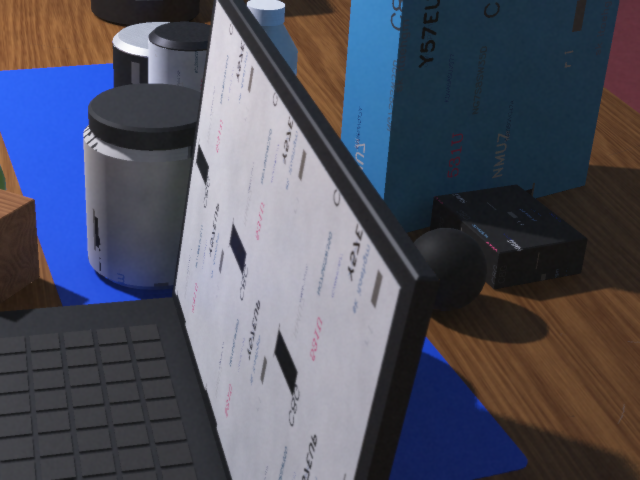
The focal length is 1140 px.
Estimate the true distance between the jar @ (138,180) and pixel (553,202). 35.4 cm
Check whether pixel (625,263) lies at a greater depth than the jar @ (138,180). Yes
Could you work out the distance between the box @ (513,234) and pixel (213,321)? 26.3 cm
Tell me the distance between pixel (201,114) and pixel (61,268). 17.6 cm
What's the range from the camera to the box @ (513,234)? 77.8 cm
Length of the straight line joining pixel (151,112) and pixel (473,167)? 25.7 cm
